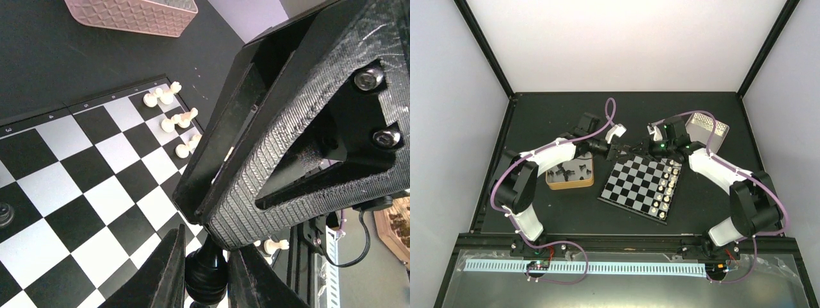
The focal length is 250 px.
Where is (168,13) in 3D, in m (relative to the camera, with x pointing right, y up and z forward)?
(-0.050, 0.188, 0.330)

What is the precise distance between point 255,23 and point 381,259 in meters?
0.625

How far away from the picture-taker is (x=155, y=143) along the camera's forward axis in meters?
0.264

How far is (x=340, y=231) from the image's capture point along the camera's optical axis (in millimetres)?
497

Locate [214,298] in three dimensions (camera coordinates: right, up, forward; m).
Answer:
(0.002, -0.029, 0.050)

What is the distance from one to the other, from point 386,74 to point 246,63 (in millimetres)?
49

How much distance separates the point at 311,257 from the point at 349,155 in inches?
14.29

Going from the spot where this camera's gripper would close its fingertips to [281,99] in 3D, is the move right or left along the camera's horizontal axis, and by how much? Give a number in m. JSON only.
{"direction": "right", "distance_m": 0.020}

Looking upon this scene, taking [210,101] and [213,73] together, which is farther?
[213,73]

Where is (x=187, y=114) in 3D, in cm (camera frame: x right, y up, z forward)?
(-2.1, 4.8, 28.9)

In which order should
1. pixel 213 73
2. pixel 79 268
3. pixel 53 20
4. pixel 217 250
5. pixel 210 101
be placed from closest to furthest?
pixel 217 250 < pixel 79 268 < pixel 53 20 < pixel 210 101 < pixel 213 73

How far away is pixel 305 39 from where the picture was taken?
77 millimetres

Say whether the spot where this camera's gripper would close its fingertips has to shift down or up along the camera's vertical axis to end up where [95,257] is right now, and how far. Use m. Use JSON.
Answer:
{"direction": "down", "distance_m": 0.042}

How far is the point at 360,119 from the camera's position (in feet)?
0.267

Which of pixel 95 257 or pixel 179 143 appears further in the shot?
pixel 179 143

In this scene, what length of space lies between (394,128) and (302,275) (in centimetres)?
34.8

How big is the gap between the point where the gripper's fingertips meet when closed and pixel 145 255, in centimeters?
13.5

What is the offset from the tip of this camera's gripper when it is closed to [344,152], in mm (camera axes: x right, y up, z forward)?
(63, 34, 18)

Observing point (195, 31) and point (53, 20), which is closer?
point (53, 20)

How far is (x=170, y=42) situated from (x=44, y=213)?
298mm

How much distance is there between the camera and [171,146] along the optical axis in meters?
0.277

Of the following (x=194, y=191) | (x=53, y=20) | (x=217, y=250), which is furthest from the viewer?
(x=53, y=20)

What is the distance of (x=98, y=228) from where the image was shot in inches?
7.65

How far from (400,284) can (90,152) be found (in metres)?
0.767

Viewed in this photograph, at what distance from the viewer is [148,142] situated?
0.258 meters

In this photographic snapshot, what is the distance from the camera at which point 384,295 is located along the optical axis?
0.526 m

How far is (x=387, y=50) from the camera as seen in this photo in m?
0.067
